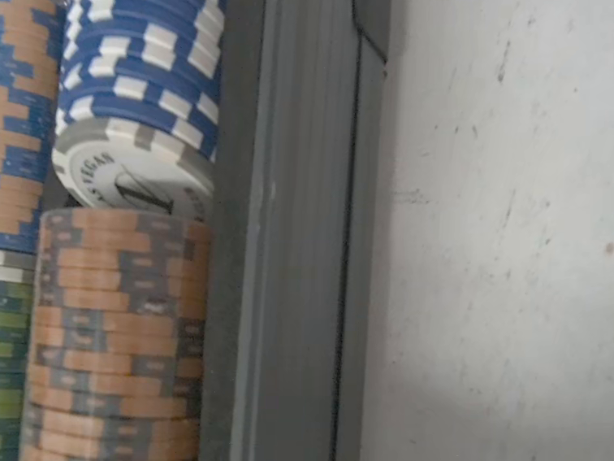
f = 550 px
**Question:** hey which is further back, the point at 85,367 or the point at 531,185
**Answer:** The point at 531,185.

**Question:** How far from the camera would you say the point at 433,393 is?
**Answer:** Approximately 122 mm.

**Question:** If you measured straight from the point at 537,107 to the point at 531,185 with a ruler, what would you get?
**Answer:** Approximately 14 mm.

